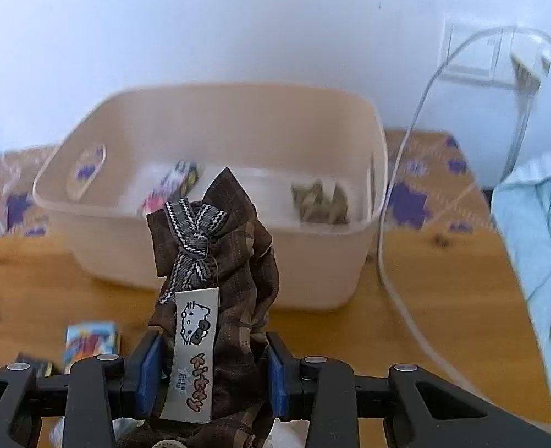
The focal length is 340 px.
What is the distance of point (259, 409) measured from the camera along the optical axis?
10.7 centimetres

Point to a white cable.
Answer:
(405,312)

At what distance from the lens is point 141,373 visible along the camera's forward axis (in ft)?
0.286

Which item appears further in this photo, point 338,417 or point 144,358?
point 144,358

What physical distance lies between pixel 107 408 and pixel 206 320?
52 mm

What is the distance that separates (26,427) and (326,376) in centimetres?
8.1

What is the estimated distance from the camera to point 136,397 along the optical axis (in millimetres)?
79

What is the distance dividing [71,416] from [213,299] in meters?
0.065

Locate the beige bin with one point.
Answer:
[253, 177]

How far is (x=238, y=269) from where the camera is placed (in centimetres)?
12.1

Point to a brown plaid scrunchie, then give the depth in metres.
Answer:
[216,278], 0.119 metres

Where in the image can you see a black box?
(34, 362)

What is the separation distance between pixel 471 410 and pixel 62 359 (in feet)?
0.944

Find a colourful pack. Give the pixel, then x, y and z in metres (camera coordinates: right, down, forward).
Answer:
(91,339), at (-0.146, 0.094, 0.232)

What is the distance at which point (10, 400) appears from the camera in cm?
5.5

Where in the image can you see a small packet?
(170, 190)

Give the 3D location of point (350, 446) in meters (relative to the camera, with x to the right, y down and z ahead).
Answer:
(0.017, 0.045, 0.058)

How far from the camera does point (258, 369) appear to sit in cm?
11.2

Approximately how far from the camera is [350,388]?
80 mm

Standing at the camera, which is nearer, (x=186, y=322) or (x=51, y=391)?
(x=51, y=391)

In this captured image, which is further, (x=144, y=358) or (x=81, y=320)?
(x=81, y=320)

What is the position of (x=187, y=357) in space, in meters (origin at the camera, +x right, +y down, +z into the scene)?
(-0.029, 0.046, 0.108)

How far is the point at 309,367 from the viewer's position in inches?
3.72
